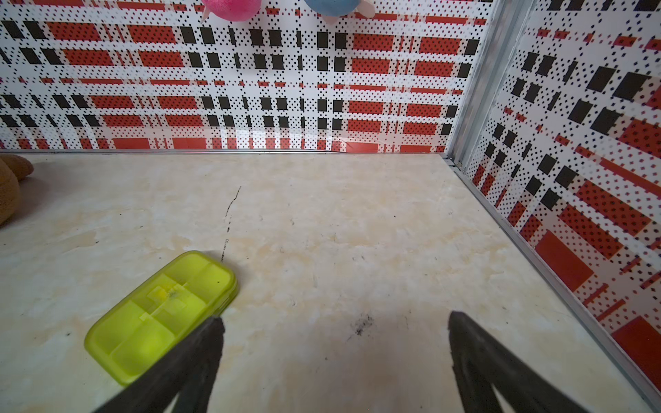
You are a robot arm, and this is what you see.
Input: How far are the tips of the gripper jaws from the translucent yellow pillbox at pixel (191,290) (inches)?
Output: 6.4
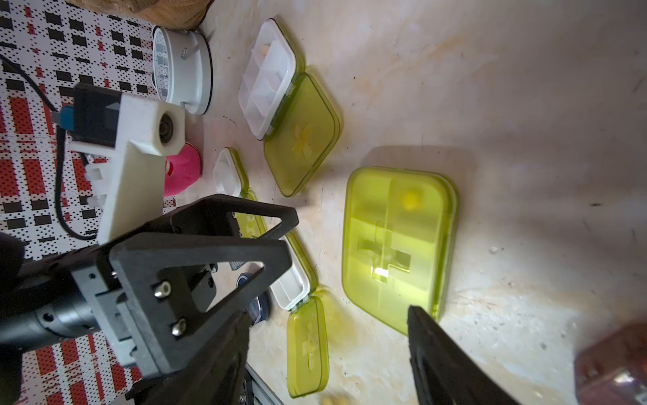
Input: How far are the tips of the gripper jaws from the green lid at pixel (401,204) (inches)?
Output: 3.0
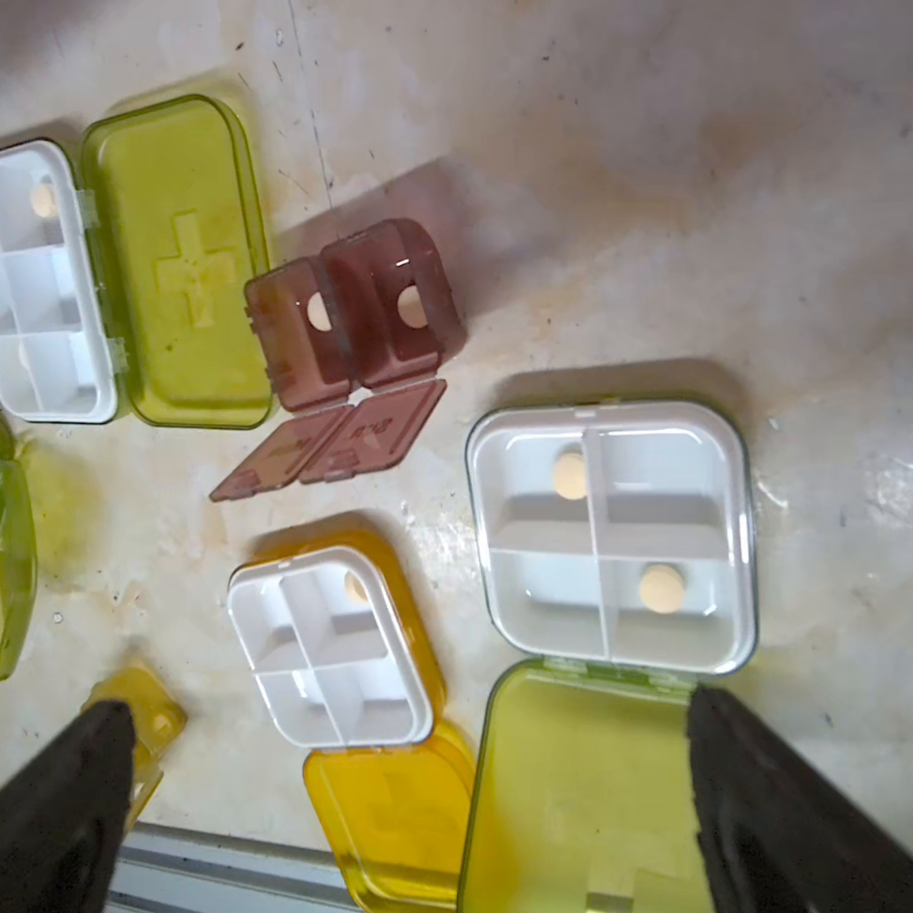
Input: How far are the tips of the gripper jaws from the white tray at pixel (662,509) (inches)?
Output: 3.8
